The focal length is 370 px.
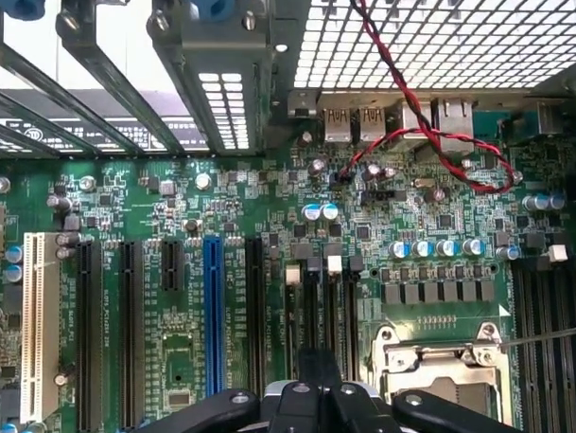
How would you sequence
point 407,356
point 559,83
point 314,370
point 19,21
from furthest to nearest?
point 407,356 → point 559,83 → point 314,370 → point 19,21

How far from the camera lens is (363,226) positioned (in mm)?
197

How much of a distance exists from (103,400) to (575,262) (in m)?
0.246

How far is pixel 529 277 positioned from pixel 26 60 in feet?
0.774

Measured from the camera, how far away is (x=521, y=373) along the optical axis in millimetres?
198

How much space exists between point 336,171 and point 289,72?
66mm

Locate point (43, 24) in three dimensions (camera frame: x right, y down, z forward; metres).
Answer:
(-0.056, -0.044, 0.085)

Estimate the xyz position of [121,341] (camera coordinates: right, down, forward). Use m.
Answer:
(-0.082, 0.061, 0.181)

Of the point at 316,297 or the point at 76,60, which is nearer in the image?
the point at 76,60

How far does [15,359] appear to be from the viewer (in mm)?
179

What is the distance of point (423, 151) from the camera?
7.53 inches

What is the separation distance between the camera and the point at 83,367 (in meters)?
0.177

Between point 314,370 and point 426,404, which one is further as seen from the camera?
point 314,370

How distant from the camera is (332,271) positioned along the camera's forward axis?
17.7 centimetres

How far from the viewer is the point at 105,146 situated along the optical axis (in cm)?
17.5

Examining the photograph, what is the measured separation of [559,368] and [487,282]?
2.48 inches

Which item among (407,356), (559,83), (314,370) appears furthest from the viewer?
(407,356)

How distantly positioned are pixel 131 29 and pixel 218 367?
0.494 ft

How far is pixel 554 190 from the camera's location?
0.680 ft

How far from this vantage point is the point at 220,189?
7.64 inches

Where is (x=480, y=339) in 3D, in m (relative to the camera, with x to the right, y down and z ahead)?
(0.103, 0.066, 0.197)

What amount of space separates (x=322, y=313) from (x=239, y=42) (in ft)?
0.458
